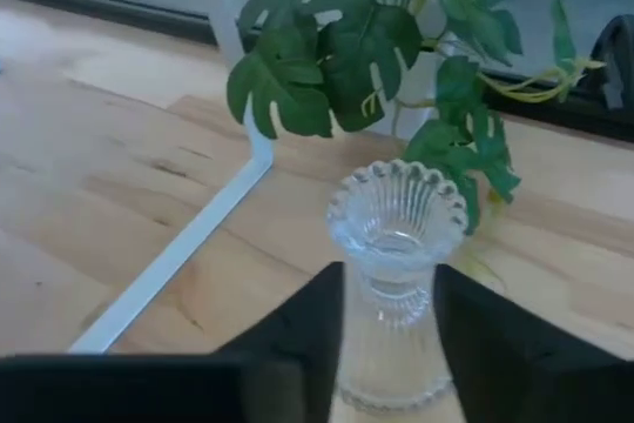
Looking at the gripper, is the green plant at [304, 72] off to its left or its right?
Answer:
left
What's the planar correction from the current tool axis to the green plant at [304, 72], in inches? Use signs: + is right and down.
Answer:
-1.4, -2.2
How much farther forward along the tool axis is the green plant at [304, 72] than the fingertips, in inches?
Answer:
3.8
